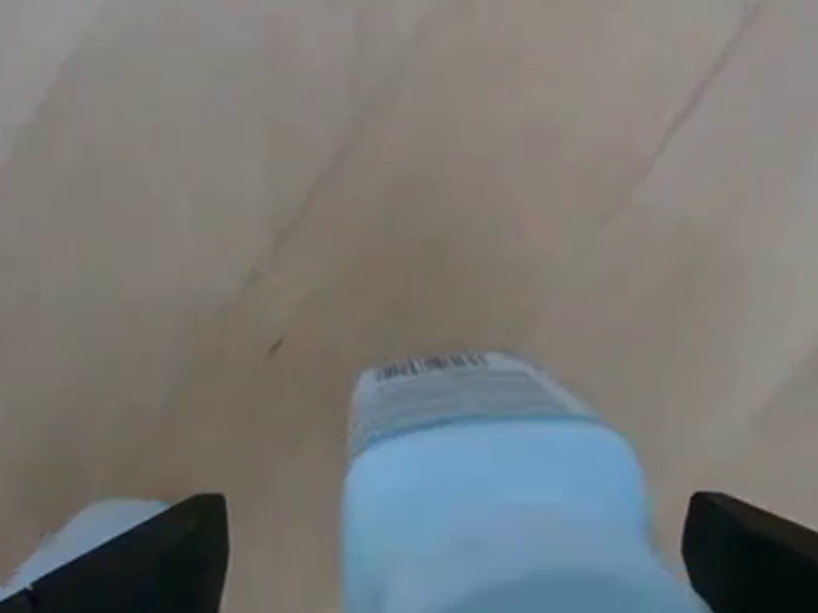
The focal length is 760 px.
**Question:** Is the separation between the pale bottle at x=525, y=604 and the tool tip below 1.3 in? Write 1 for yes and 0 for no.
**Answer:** 0

